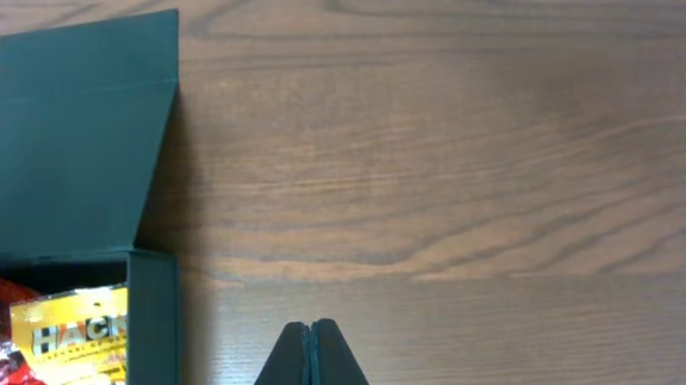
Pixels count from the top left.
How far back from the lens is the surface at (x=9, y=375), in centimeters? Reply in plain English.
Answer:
The distance between the lens and the surface at (x=9, y=375) is 33.2 centimeters.
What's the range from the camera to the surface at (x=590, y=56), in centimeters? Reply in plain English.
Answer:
The distance from the camera to the surface at (x=590, y=56) is 40.2 centimeters.
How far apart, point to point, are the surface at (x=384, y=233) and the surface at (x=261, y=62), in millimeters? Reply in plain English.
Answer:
The distance separating the surface at (x=384, y=233) and the surface at (x=261, y=62) is roughly 194 millimeters.
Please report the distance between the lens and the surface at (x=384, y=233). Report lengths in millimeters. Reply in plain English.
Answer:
From the lens, the surface at (x=384, y=233) is about 381 millimeters away.
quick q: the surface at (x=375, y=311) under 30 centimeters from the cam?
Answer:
no
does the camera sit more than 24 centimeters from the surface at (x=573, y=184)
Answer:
yes
